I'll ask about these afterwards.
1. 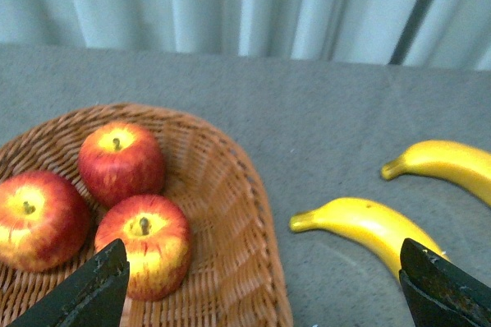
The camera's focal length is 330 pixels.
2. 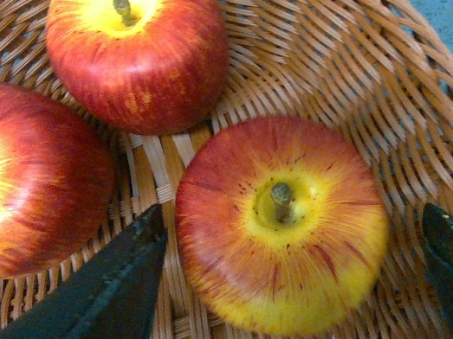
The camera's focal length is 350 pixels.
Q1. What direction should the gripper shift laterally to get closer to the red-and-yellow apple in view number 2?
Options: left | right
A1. left

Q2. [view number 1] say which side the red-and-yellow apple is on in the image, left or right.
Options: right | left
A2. left

